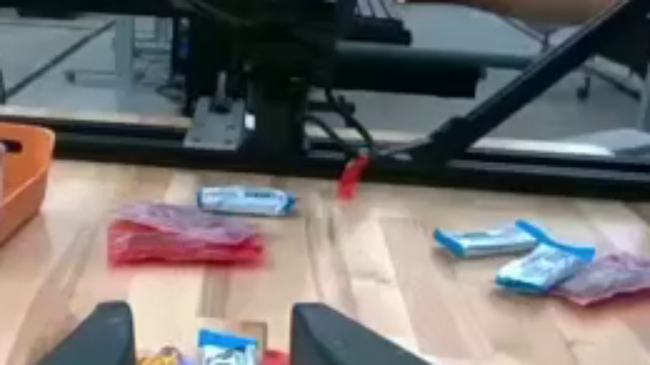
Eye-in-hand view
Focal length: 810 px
(1) Say how far pixel x=456, y=123 is from pixel x=418, y=343. [cm] Roughly is fine.
Solution: 31
(2) What distance is pixel x=418, y=343 from the camera at (cm)? Roughly is fine.
Solution: 50
(3) How far away does pixel x=473, y=181 sit from the point where this was shot (cm)? Roughly is fine.
Solution: 78
(4) Report the point-to-point distance between pixel x=473, y=181 and pixel x=101, y=136. [cm] Roughly is fine.
Solution: 35
(5) Check: pixel x=38, y=153 nearer than 80 centimeters to camera?
Solution: yep
(6) Work out which of pixel x=486, y=248 and pixel x=101, y=136 is closer to the camera.
Solution: pixel x=486, y=248
(7) Is pixel x=596, y=323 less than 29 centimeters from the camera?
Solution: nope
(8) distance camera pixel x=456, y=123
[cm] Roughly is fine.
Solution: 77
